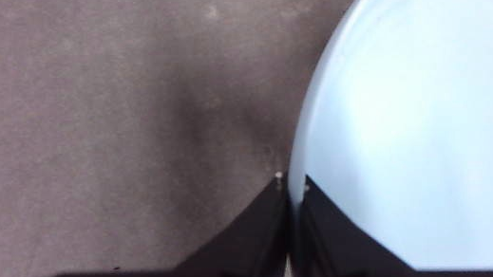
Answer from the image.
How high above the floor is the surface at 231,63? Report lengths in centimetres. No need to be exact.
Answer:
It's 0 cm up.
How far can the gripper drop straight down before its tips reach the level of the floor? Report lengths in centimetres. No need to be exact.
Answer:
I'd estimate 20 cm.
